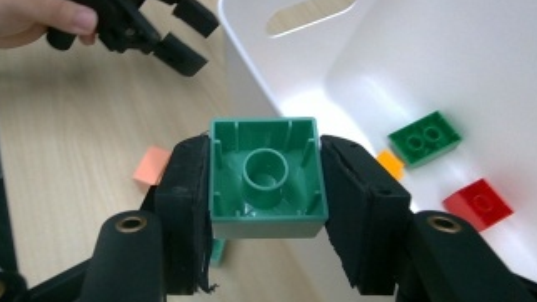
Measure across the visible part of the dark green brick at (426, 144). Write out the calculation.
Real size ≈ 3.3 cm
Edges: (415, 122), (434, 157)
Size in pixels = √((434 - 415)² + (157 - 122)²) = 40 px
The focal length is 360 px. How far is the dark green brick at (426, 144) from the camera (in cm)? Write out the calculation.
Depth = focal length × real size / size in pixels = 360 × 3.3 / 40 = 29.7 cm
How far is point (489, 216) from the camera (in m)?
0.264
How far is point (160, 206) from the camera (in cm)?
7.3
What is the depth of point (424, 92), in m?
0.314
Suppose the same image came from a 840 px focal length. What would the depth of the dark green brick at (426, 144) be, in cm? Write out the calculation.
Depth = focal length × real size / size in pixels = 840 × 3.3 / 40 = 69.3 cm
